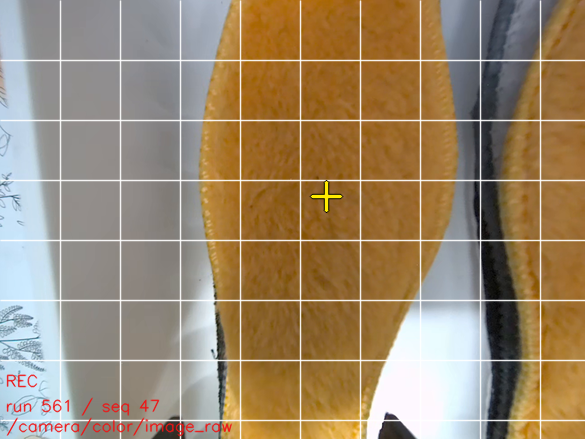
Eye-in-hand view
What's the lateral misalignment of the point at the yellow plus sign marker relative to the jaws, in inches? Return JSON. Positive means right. {"right_in": 0.5}
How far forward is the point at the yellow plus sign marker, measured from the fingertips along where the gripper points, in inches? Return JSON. {"result_in": 1.1}
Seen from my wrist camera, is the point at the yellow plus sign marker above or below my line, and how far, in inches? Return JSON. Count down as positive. {"down_in": -2.5}
